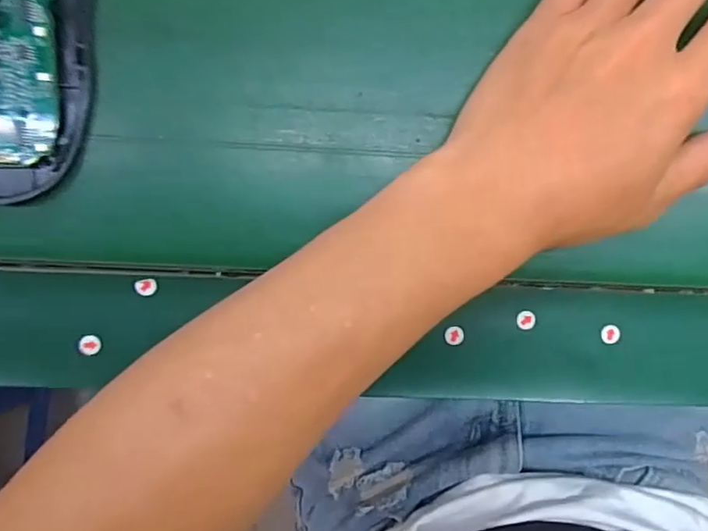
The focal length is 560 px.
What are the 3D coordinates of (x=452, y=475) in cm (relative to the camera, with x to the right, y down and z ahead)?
(7.1, 14.8, 38.6)

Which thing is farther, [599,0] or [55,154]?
[55,154]

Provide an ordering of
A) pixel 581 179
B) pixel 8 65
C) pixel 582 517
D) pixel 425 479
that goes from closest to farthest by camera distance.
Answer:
pixel 581 179 → pixel 8 65 → pixel 582 517 → pixel 425 479

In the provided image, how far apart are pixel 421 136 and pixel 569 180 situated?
6.9 centimetres

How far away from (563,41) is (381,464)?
31.6cm

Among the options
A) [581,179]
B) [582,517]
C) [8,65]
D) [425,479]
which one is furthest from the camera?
[425,479]

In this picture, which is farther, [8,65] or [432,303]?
[8,65]

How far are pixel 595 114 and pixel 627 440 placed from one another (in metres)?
0.29

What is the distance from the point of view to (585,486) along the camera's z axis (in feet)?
1.20

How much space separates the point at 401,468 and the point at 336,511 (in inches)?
2.36

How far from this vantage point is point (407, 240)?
19.2 cm

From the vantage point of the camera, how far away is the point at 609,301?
24.0cm

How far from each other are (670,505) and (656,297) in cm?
21.1

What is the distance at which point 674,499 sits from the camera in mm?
380

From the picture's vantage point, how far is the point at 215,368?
196 millimetres

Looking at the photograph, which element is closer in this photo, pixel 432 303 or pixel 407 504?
pixel 432 303

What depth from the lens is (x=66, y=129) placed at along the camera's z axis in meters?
0.24

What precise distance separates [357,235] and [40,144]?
135 mm

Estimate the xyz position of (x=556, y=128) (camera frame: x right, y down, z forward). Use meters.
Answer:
(0.072, -0.048, 0.191)

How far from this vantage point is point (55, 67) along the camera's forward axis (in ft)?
0.76

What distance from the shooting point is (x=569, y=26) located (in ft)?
0.67

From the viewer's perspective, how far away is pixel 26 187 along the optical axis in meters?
0.24

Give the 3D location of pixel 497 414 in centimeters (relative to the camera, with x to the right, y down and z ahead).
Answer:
(10.9, 11.2, 41.0)
